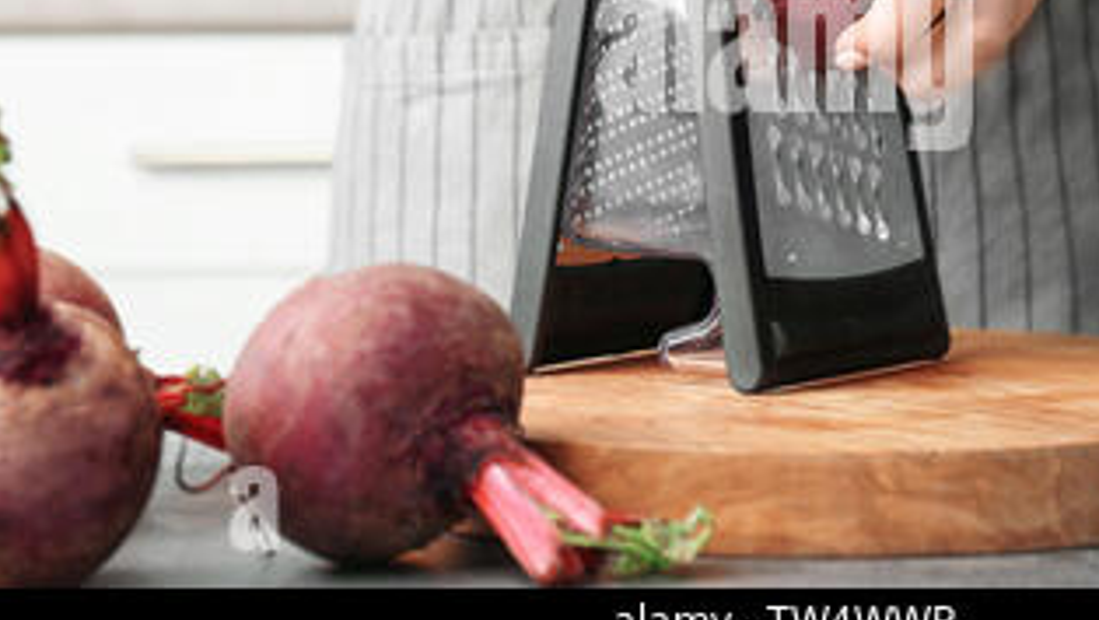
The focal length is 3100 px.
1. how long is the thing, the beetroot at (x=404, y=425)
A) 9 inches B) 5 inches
B) 5 inches
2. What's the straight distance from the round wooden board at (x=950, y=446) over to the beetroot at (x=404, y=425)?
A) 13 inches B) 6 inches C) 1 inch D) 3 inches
B) 6 inches
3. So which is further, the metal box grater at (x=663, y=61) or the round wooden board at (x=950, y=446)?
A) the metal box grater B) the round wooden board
A) the metal box grater
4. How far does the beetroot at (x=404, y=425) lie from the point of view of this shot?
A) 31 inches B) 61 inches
A) 31 inches
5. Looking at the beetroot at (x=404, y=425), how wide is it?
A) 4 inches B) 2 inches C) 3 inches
C) 3 inches
